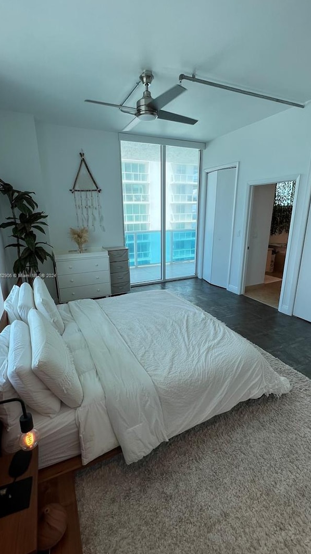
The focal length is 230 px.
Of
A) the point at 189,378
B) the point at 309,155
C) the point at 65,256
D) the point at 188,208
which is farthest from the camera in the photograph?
the point at 188,208

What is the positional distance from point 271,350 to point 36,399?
2.53 metres

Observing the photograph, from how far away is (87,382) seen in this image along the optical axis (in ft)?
4.98

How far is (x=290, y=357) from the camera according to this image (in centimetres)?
262

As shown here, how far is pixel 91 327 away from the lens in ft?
7.18

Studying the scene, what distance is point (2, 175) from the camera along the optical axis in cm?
331

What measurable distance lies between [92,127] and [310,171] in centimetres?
340

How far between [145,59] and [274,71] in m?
1.30

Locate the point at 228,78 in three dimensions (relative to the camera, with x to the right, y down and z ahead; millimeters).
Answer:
(765, -2076, 2424)

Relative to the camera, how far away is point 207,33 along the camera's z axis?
179 cm

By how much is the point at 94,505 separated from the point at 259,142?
464cm

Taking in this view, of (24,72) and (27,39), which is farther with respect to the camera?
(24,72)

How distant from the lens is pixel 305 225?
127 inches

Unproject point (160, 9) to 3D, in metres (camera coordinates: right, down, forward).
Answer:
(0.03, -1.82, 1.57)

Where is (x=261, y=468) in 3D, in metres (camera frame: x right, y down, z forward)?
(0.69, 1.24, 1.51)

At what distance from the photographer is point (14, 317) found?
1958 mm

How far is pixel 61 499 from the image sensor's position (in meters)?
1.21

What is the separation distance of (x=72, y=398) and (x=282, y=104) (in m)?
4.04

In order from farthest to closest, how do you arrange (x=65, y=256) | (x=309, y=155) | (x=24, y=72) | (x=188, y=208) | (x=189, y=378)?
1. (x=188, y=208)
2. (x=65, y=256)
3. (x=309, y=155)
4. (x=24, y=72)
5. (x=189, y=378)

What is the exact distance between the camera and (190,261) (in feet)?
18.7

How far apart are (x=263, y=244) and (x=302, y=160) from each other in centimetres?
182

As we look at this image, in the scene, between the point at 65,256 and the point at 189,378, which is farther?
the point at 65,256

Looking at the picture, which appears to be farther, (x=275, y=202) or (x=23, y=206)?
(x=275, y=202)
